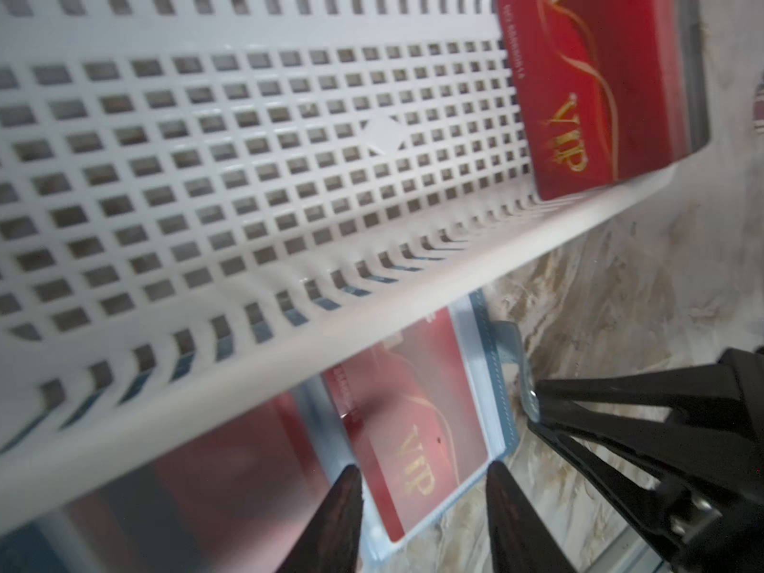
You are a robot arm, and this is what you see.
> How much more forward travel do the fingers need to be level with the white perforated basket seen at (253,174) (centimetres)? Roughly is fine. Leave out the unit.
4
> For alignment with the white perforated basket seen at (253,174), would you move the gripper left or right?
left
